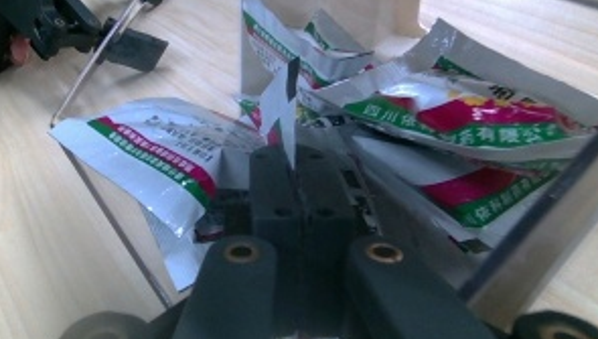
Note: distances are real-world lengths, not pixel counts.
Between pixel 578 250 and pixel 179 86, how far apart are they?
214 millimetres

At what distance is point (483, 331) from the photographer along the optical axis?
5.9cm

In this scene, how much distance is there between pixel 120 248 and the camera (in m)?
0.196

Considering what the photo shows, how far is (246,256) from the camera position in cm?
7.5

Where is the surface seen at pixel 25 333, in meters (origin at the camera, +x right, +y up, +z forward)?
(-0.116, -0.070, 0.175)

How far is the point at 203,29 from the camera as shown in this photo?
301 millimetres

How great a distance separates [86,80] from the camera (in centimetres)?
27.0

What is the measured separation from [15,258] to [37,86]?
0.451 ft

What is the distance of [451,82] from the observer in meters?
0.133

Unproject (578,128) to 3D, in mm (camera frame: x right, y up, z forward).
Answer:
(61, 9, 104)

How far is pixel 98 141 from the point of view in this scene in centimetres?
13.3

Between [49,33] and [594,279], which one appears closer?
[594,279]

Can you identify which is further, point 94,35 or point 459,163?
point 94,35

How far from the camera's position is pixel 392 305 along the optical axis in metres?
0.062

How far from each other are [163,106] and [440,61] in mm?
97

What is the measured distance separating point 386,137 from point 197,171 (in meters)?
0.069

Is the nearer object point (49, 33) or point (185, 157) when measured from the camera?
point (185, 157)
